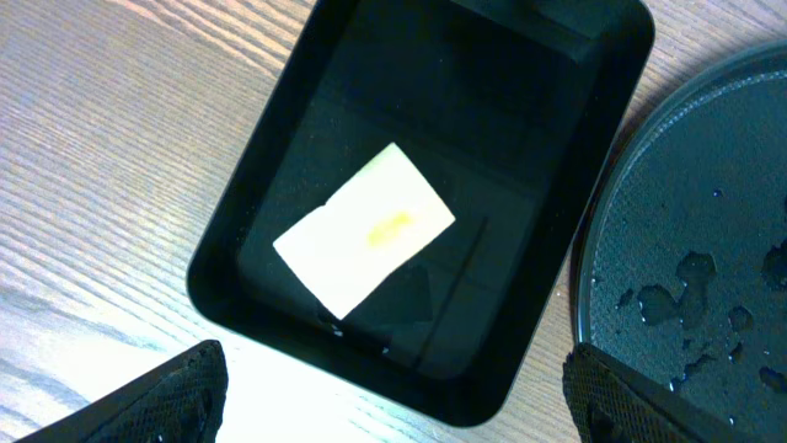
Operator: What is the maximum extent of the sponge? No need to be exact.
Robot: 89mm.
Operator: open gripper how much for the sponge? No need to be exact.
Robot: 55mm.
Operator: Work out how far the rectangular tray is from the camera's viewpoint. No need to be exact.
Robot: 269mm.
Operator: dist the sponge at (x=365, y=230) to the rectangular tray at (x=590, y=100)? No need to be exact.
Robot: 178mm.
